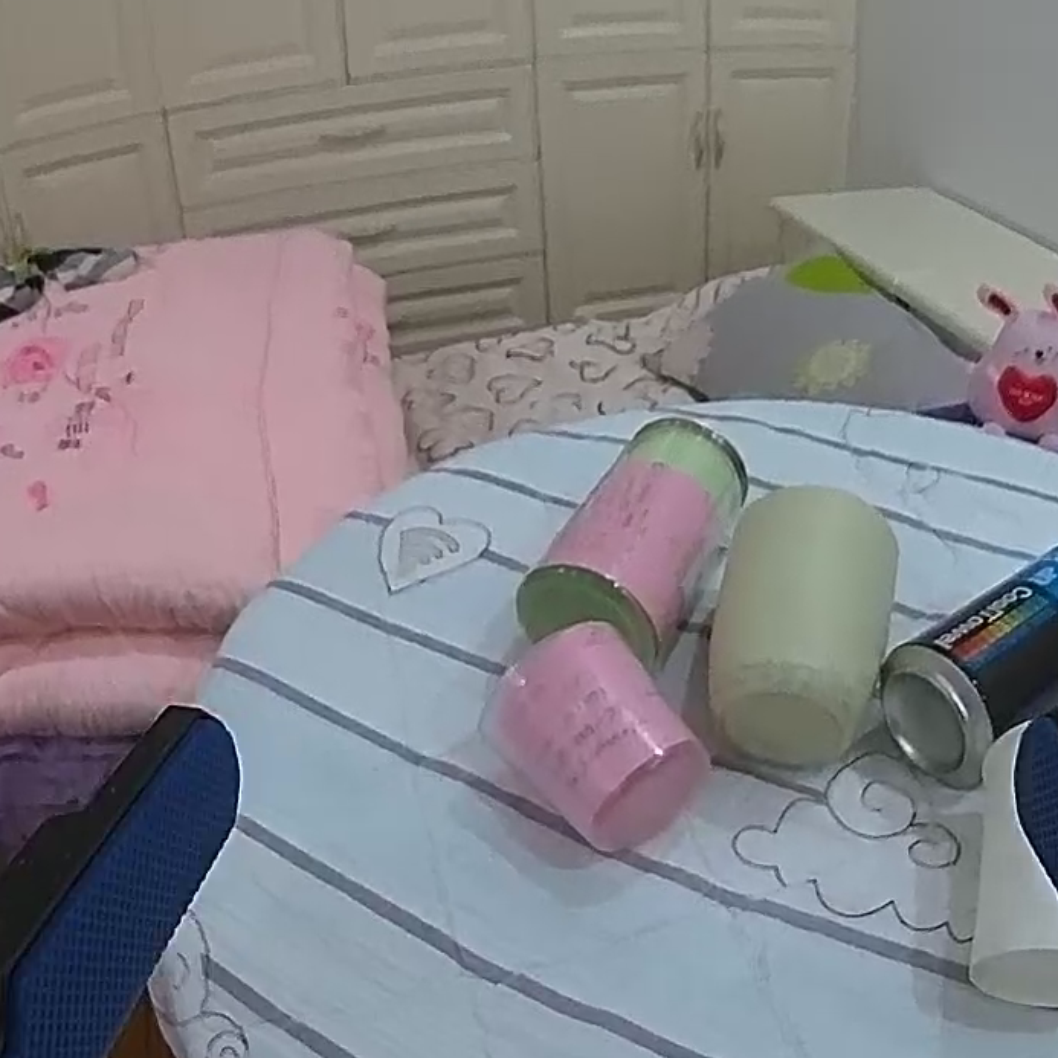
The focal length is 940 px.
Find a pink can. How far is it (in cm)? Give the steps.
Location: (628, 558)
Edges: (574, 512), (698, 575)
Apparent span = √((698 − 574)² + (575 − 512)²) = 139 px
True span ≈ 6.1 cm
Distance = focal length × true span / apparent span = 940 × 6.1 / 139 = 41.3 cm
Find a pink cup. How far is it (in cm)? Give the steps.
Location: (585, 722)
Edges: (541, 792), (655, 684)
Apparent span = √((655 − 541)² + (792 − 684)²) = 157 px
True span ≈ 5.8 cm
Distance = focal length × true span / apparent span = 940 × 5.8 / 157 = 34.7 cm
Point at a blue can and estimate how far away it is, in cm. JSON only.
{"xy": [1043, 640], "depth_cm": 34.2}
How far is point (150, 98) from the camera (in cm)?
167.2
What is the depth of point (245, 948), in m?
0.287
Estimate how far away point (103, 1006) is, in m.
0.070
